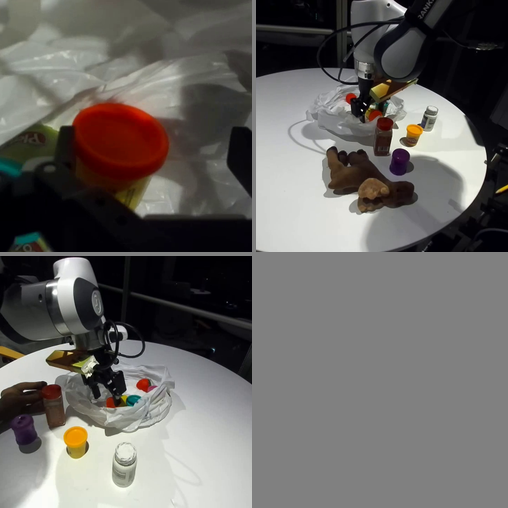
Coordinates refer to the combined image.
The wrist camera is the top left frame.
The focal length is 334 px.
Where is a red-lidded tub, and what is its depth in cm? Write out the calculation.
Position in the image: (121, 143)
Edges: (72, 123), (155, 171)
Apparent size = sqrt((155 - 72)**2 + (171 - 123)**2) = 96 px
True size ~ 4.7 cm
Distance from the camera = focal length * true size / apparent size = 334 * 4.7 / 96 = 16.4 cm
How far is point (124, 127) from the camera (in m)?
0.175
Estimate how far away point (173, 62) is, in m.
0.165
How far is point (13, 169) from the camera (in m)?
0.164
